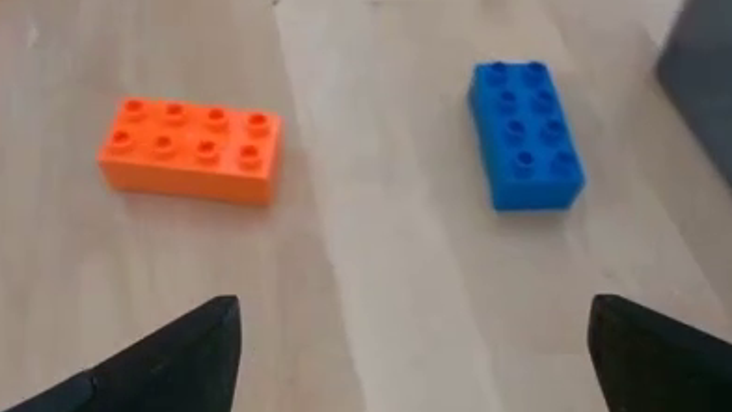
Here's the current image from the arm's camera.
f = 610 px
Query: To make the blue block at (528, 133)'s bounding box enclose the orange block at (189, 151) as well, do you extend it on the left or right side?
1: left
2: right
Result: 1: left
Query: A point one quarter of the way from the blue block at (528, 133) toward the orange block at (189, 151) lies on which side of the blue block at (528, 133), right or left?
1: left
2: right
Result: 1: left
